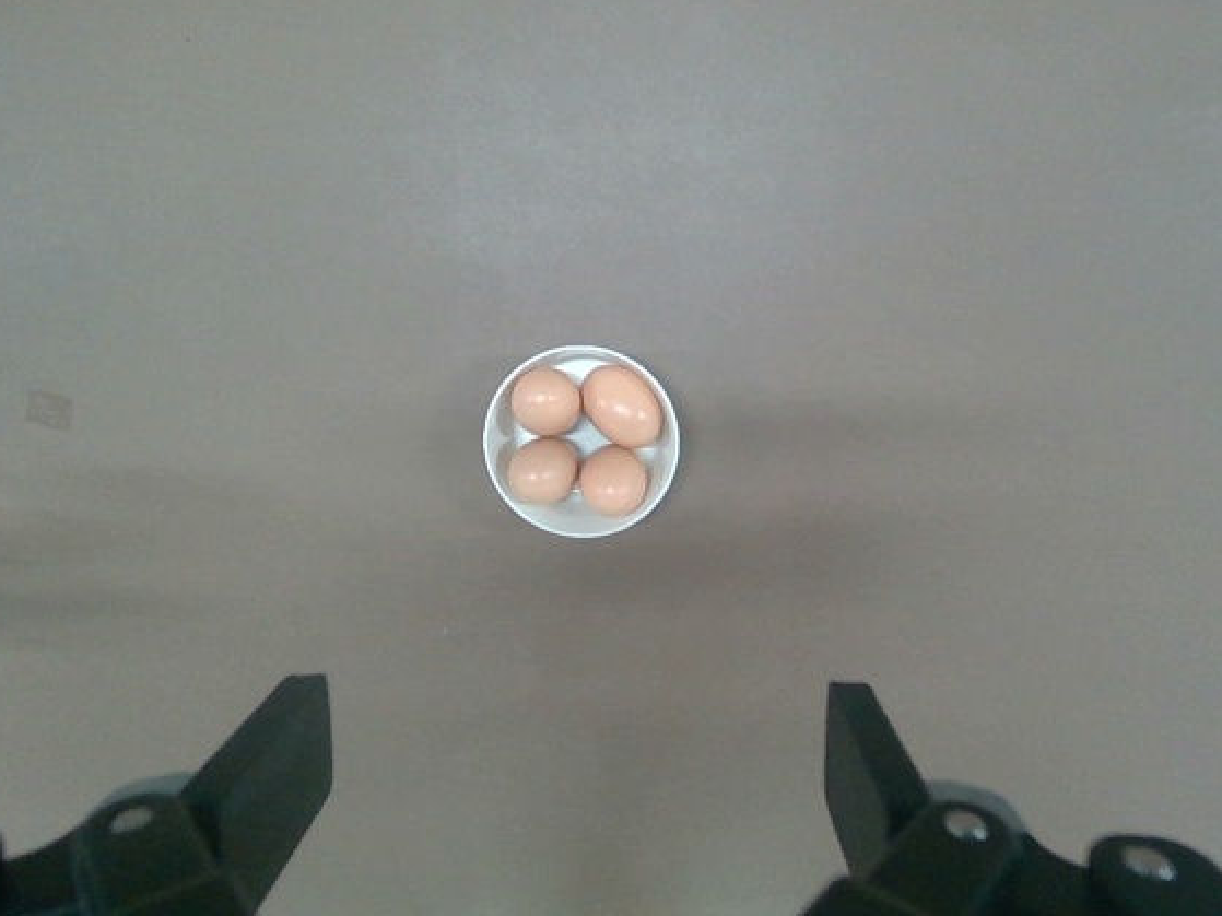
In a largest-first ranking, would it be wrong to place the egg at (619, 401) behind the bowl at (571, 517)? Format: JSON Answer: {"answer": "no"}
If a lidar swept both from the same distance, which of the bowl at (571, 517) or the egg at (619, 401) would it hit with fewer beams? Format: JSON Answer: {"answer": "the egg"}
